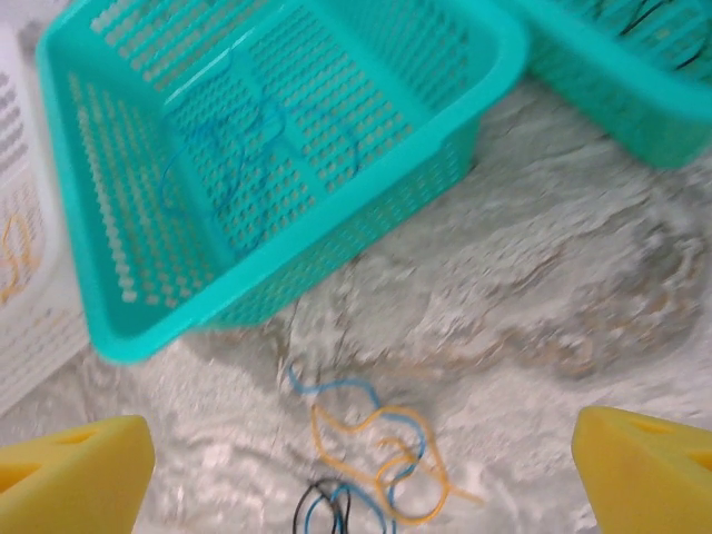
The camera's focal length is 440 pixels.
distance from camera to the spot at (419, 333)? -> 0.269 m
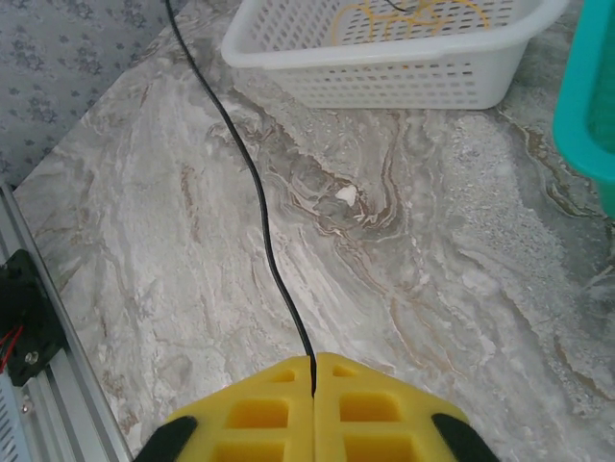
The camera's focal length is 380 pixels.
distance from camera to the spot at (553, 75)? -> 0.305 m
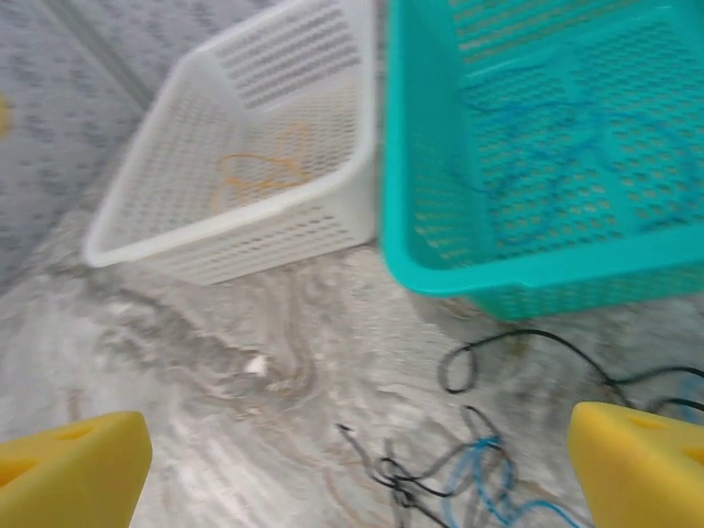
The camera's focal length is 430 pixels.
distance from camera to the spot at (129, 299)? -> 0.475 m
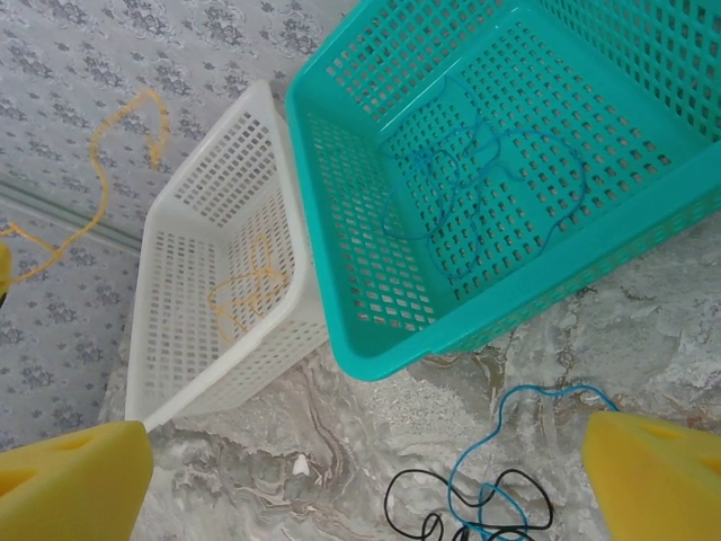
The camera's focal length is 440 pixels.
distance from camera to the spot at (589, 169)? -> 0.310 m
